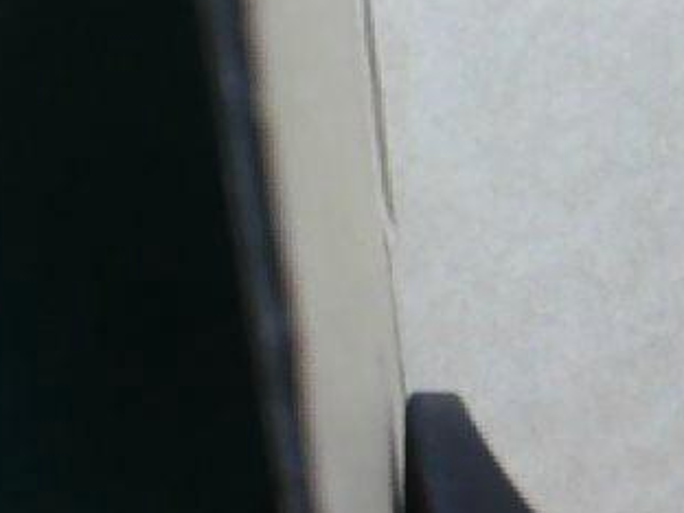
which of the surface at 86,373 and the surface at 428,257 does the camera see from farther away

the surface at 428,257

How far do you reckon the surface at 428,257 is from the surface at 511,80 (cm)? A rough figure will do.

3 centimetres

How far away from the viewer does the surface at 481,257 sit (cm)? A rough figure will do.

15 centimetres

